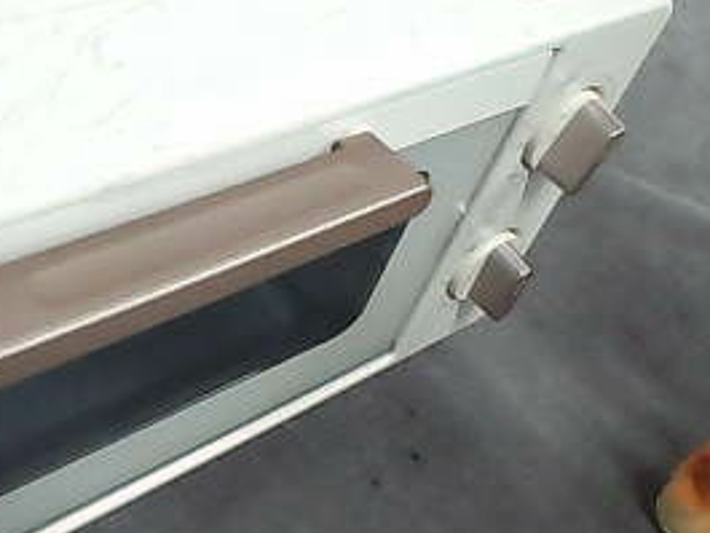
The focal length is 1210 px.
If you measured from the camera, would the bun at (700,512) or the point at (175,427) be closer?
point at (175,427)

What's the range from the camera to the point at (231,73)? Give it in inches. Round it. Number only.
12

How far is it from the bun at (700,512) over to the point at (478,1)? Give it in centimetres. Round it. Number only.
25

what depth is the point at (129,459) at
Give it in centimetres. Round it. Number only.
42

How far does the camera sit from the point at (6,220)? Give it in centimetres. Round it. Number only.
27

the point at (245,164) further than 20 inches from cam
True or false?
False

